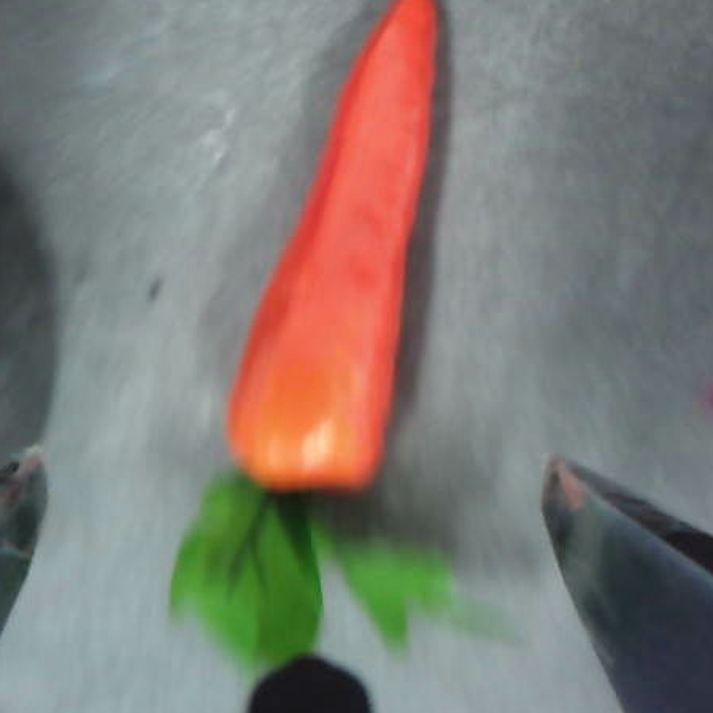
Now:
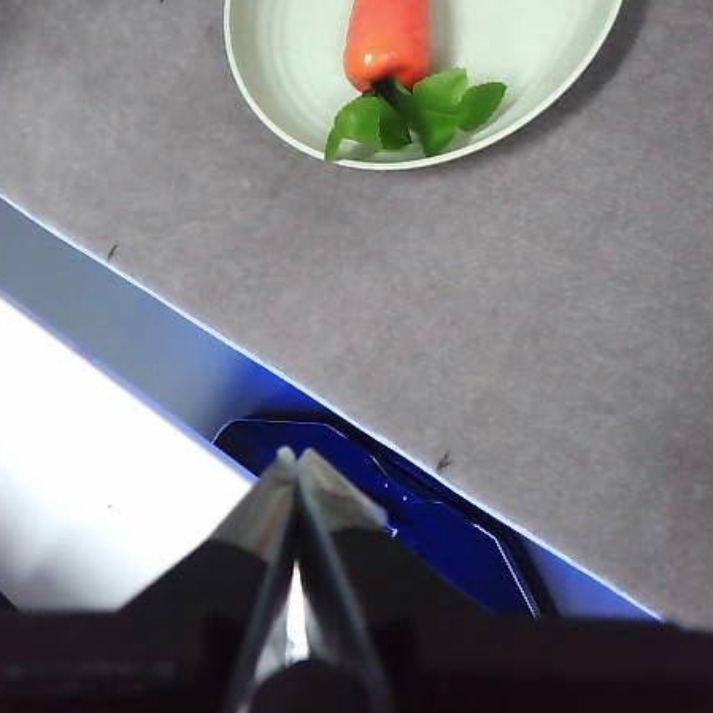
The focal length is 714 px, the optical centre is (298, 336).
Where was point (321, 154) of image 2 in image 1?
out of view
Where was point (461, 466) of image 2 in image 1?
out of view
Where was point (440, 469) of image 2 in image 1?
out of view
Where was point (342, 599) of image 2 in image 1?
on the gripper
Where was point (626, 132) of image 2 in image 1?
[78, 536]
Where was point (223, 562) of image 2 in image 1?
on the gripper
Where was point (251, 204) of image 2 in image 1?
out of view
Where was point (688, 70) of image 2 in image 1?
[132, 422]
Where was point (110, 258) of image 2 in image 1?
out of view
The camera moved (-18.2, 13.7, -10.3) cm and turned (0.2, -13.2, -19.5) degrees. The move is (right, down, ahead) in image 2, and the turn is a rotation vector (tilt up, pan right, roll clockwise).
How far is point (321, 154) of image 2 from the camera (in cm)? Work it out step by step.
Match in image 1: out of view, so can't triangulate
Depth ≈ 35.2 cm
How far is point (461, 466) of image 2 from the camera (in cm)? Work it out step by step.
Match in image 1: out of view, so can't triangulate
Depth ≈ 32.4 cm
